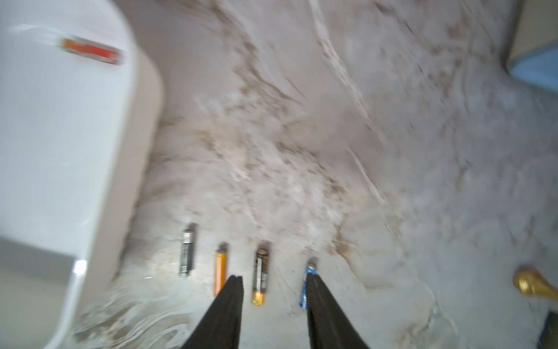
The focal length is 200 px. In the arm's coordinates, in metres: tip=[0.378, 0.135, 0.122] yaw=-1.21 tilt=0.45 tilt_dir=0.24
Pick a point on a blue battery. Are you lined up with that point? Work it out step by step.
Blue battery: pixel (311, 267)
Going straight down, the gripper lands at: (270, 224)
Gap right in the image ≈ 0.043 m
Gap up in the image ≈ -0.044 m
Image right, in the arm's axes = (cos(yaw), sin(yaw)) = (cos(-1.21), sin(-1.21)) = (0.353, -0.936)
Image up, in the arm's axes = (-sin(yaw), cos(yaw)) = (0.936, 0.353)
Move = gap right × image right + gap up × image up = 0.043 × (0.353, -0.936) + (-0.044) × (0.936, 0.353) = (-0.026, -0.056) m
Target = tip + move = (0.378, 0.135) + (-0.026, -0.056) = (0.352, 0.079) m
Length of the move = √((-0.026)² + (-0.056)²) = 0.062 m
Lined up (within 0.02 m)? 0.062 ≥ 0.02, so no
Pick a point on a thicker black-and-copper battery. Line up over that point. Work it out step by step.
Thicker black-and-copper battery: pixel (262, 255)
Going straight down, the gripper lands at: (270, 224)
Gap right in the image ≈ -0.008 m
Gap up in the image ≈ -0.027 m
Image right, in the arm's axes = (cos(yaw), sin(yaw)) = (cos(-1.21), sin(-1.21)) = (0.353, -0.936)
Image up, in the arm's axes = (-sin(yaw), cos(yaw)) = (0.936, 0.353)
Move = gap right × image right + gap up × image up = -0.008 × (0.353, -0.936) + (-0.027) × (0.936, 0.353) = (-0.028, -0.002) m
Target = tip + move = (0.378, 0.135) + (-0.028, -0.002) = (0.350, 0.133) m
Length of the move = √((-0.028)² + (-0.002)²) = 0.028 m
Already lined up (within 0.02 m)? 0.028 ≥ 0.02, so no
